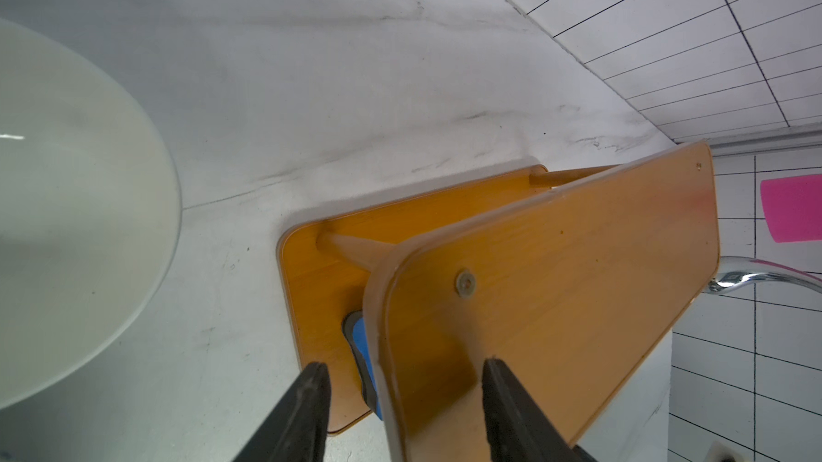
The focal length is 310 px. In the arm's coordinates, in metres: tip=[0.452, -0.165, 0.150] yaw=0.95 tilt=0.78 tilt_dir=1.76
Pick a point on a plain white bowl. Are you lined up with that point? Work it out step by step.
Plain white bowl: pixel (63, 190)
Spot straight below the gripper: (397, 373)
Error right in the picture ~ -0.105 m
Error up in the picture ~ 0.058 m
Picture right, in the arm's axes = (cos(yaw), sin(yaw)) = (cos(0.95), sin(0.95)) = (0.582, 0.813)
Picture up, in the arm's axes = (-sin(yaw), cos(yaw)) = (-0.813, 0.582)
Move = error right * picture right + error up * picture up = -0.105 * (0.582, 0.813) + 0.058 * (-0.813, 0.582) = (-0.108, -0.052) m
New position = tip + move = (0.452, -0.165) + (-0.108, -0.052) = (0.344, -0.217) m
Distance to move = sqrt((-0.108)**2 + (-0.052)**2) = 0.120 m
Lined up (within 0.02 m)? 0.120 >= 0.02, so no
